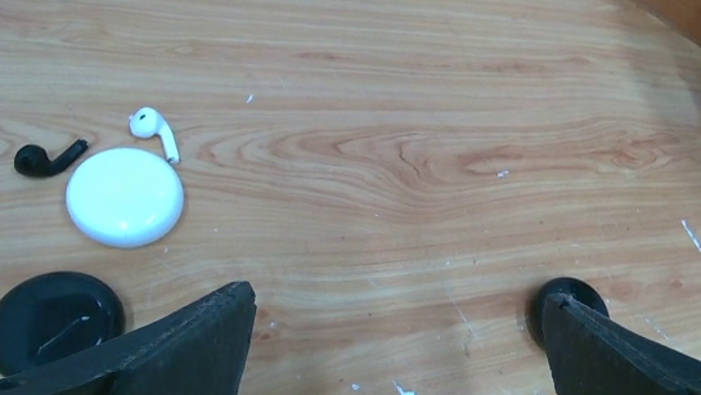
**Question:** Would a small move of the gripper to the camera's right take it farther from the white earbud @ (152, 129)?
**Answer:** yes

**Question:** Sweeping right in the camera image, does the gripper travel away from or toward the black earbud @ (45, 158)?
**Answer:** away from

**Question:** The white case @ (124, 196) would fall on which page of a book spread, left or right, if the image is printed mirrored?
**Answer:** right

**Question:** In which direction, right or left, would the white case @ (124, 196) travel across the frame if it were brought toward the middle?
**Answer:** right

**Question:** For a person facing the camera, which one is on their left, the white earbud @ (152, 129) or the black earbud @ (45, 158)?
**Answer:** the white earbud

